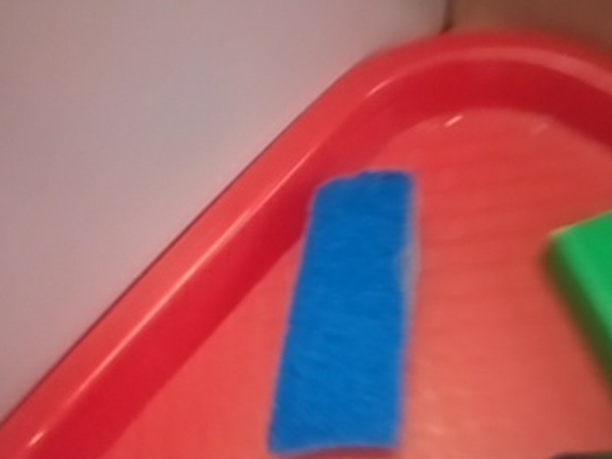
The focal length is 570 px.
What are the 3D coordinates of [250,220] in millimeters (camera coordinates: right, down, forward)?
(-15, -3, 158)

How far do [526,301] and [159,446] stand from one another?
104mm

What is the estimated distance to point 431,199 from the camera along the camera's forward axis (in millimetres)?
167

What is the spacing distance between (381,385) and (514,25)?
119mm

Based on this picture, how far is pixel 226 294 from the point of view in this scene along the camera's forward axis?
15.8 cm

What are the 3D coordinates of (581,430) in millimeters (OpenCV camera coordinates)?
(66, 47, 128)

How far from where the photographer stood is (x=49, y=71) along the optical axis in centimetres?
11.3

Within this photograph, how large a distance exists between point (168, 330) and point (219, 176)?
4.4 centimetres

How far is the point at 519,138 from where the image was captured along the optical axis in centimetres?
17.2

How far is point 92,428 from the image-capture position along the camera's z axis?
0.465 feet

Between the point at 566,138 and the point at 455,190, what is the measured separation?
37 mm

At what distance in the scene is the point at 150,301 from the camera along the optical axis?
0.487 ft

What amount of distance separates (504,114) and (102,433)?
0.486 feet

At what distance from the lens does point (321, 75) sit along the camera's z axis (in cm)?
16.9

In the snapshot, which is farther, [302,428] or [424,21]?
[424,21]

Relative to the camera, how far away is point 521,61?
0.552 ft

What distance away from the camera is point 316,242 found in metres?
0.150

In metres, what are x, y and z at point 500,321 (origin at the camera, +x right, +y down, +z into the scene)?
(0.051, 0.024, 0.145)

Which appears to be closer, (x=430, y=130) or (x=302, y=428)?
(x=302, y=428)

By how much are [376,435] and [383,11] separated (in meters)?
0.120
